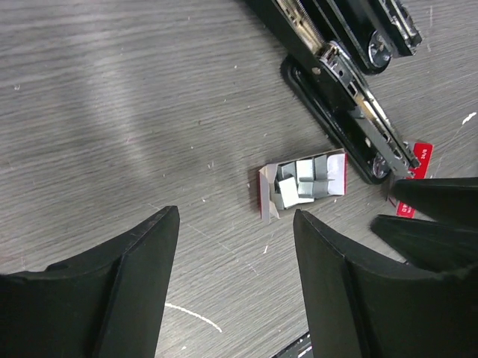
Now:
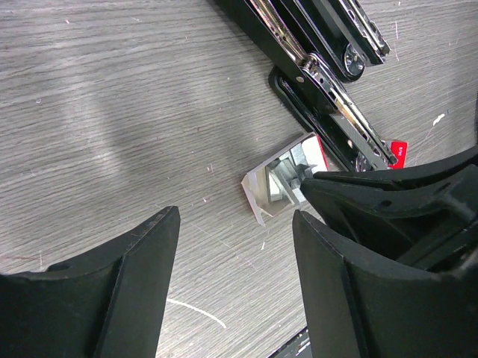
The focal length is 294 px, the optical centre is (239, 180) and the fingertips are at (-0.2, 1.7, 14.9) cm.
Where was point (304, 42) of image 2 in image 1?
[324, 28]
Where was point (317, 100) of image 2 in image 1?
[335, 94]
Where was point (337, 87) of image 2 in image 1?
[357, 81]
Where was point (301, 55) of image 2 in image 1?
[319, 43]
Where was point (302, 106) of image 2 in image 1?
[317, 100]
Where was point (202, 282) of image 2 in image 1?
[198, 285]
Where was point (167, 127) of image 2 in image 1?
[164, 120]
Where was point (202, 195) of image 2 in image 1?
[201, 195]
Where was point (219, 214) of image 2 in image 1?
[219, 215]
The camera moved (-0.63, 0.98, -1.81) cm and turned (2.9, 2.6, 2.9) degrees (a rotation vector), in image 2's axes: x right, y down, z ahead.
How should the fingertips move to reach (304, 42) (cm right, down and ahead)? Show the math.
In image 1: (324, 28)
Lens distortion: small
With the camera's turn undone = (324, 28) rotated by (-2.9, -2.6, -2.9) degrees = (301, 44)
Shift in x = 301 − 304 = -3 px, too small to triangulate
Depth by eye ≈ 20.8 cm
Right of the camera = (x − centre x) × depth ÷ focal length = (304 − 239) × 20.8 ÷ 294 = 4.6 cm
Down from the camera = (y − centre y) × depth ÷ focal length = (42 − 180) × 20.8 ÷ 294 = -9.8 cm
From the fingertips = (right, down, depth) − fingertips = (4.6, -9.8, 20.8) − (-0.2, 1.7, 14.9) = (4.8, -11.5, 5.9) cm
Is that point where the fingertips would close? no
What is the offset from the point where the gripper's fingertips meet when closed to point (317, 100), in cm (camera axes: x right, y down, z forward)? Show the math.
In image 1: (335, 94)
Lens distortion: small
With the camera's turn undone = (335, 94) rotated by (-2.9, -2.6, -2.9) degrees = (315, 107)
Shift in y = 107 − 100 = 7 px, too small to triangulate
Depth by eye ≈ 21.7 cm
Right of the camera = (x − centre x) × depth ÷ focal length = (317 − 239) × 21.7 ÷ 294 = 5.8 cm
Down from the camera = (y − centre y) × depth ÷ focal length = (100 − 180) × 21.7 ÷ 294 = -5.9 cm
From the fingertips = (right, down, depth) − fingertips = (5.8, -5.9, 21.7) − (-0.2, 1.7, 14.9) = (6.0, -7.6, 6.8) cm
Is that point where the fingertips would close? no
